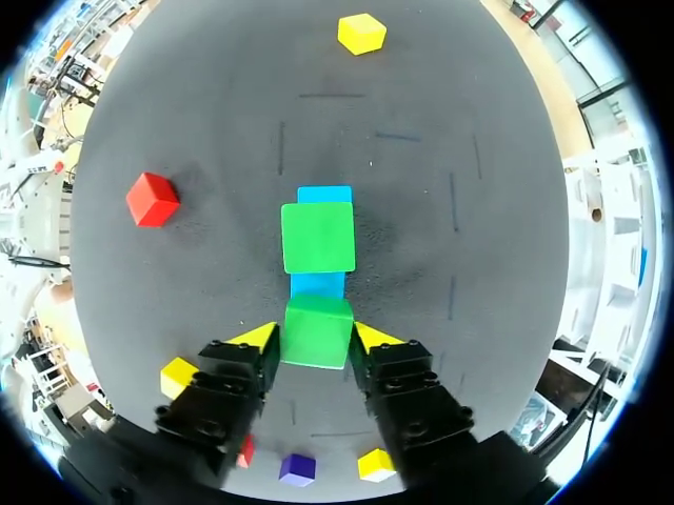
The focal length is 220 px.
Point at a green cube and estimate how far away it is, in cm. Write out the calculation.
Position in the image: (317, 230)
Endpoints: (282, 238), (354, 236)
Size in the image = √((354 - 282)² + (238 - 236)²) = 72 px
True size ≈ 3.0 cm
Depth = focal length × true size / size in the image = 220 × 3.0 / 72 = 9.2 cm
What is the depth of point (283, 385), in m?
0.16
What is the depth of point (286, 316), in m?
0.10
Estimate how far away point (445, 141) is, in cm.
14.6
